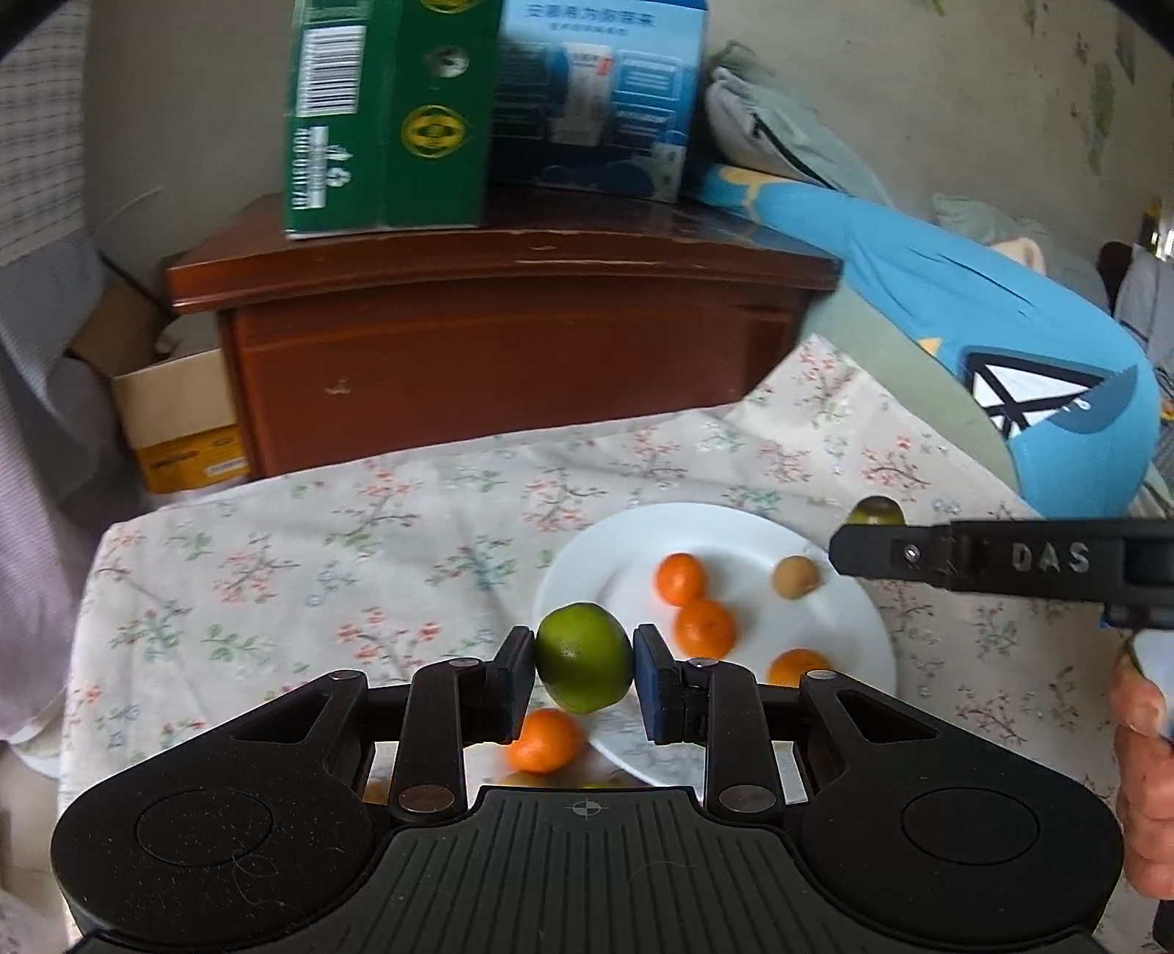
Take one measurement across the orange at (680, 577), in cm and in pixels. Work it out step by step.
Actual span: about 2.9 cm
Opposite edges: (656, 590), (703, 567)
Span in the image = sqrt((703 - 656)^2 + (590 - 567)^2) = 52 px
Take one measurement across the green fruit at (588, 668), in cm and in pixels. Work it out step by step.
Actual span: about 3.0 cm
Opposite edges: (563, 607), (604, 706)
Span in the image = sqrt((604 - 563)^2 + (706 - 607)^2) = 107 px
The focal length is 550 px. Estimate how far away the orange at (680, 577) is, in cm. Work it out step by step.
Distance from the camera = focal length * actual span / span in the image = 550 * 2.9 / 52 = 30.7 cm
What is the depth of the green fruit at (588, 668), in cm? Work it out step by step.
Distance from the camera = focal length * actual span / span in the image = 550 * 3.0 / 107 = 15.4 cm
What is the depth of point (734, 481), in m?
0.421
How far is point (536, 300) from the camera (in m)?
0.342
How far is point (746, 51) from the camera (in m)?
0.574
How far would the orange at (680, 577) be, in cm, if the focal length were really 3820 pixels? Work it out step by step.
Distance from the camera = focal length * actual span / span in the image = 3820 * 2.9 / 52 = 213.0 cm
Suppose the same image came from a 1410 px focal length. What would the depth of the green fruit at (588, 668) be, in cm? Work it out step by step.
Distance from the camera = focal length * actual span / span in the image = 1410 * 3.0 / 107 = 39.5 cm
